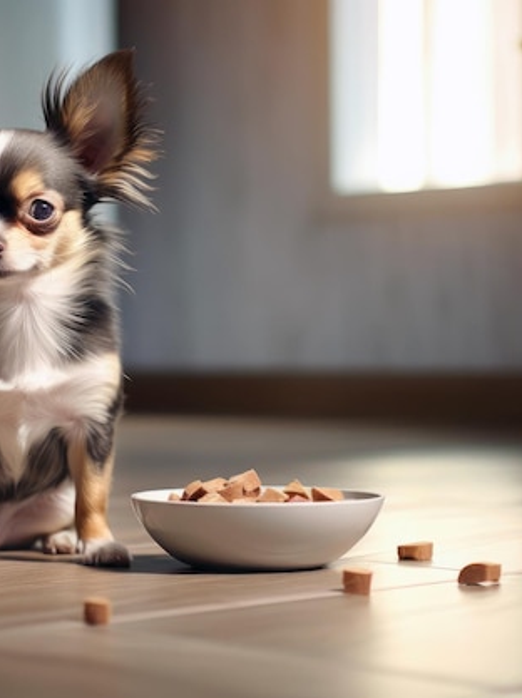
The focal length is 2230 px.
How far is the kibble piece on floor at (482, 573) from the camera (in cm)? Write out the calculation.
Edges: (458, 574), (501, 574)
True size ≈ 2.2 cm
Size in pixels = 501 − 458 = 43 px
Distance from the camera = focal length × true size ÷ size in pixels = 2230 × 2.2 ÷ 43 = 114.1 cm
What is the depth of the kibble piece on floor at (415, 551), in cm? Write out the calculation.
Edges: (397, 552), (433, 551)
True size ≈ 2.0 cm
Size in pixels = √((433 − 397)² + (552 − 551)²) = 36 px
Distance from the camera = focal length × true size ÷ size in pixels = 2230 × 2.0 ÷ 36 = 123.9 cm
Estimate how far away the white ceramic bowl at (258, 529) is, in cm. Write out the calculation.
Edges: (136, 517), (378, 517)
True size ≈ 12.6 cm
Size in pixels = 378 − 136 = 242 px
Distance from the camera = focal length × true size ÷ size in pixels = 2230 × 12.6 ÷ 242 = 116.1 cm
